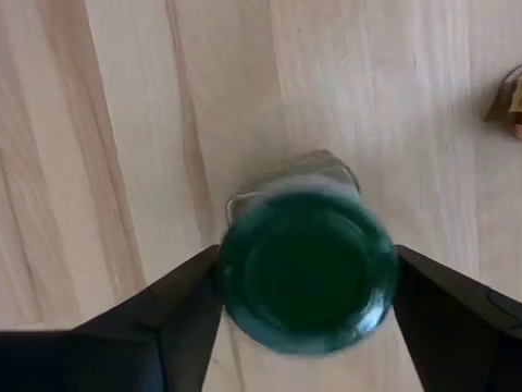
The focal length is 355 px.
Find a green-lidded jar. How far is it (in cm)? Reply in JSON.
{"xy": [306, 270], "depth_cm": 8.8}
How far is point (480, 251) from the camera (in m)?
0.187
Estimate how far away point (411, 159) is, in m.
0.181
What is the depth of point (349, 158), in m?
0.184
